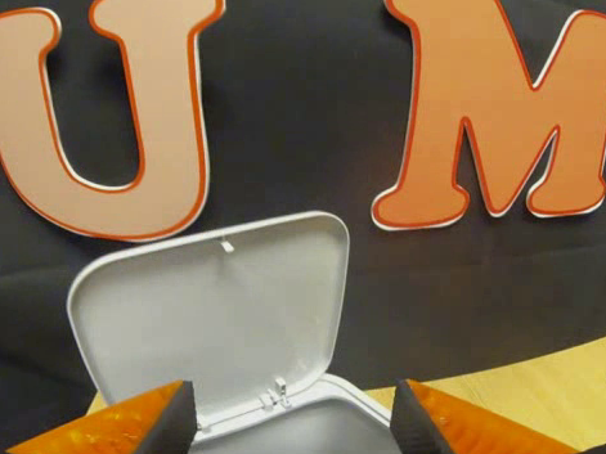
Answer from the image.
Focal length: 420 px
What's the depth to point (x=277, y=233), in mm?
Answer:
269
What's the depth to point (x=203, y=5), in mm?
Answer:
328
What's the depth to point (x=12, y=203), in mm?
Answer:
413
What's the depth to point (x=391, y=283), in mm?
Answer:
506
What's the depth to point (x=52, y=41), in mm?
Answer:
335
What's the depth to point (x=310, y=400), in mm?
Answer:
343
At what distance from the camera does point (x=378, y=327) appear, in mm?
Answer:
541
distance point (x=277, y=233) and point (x=391, y=283)
(in mm)
Answer:
280
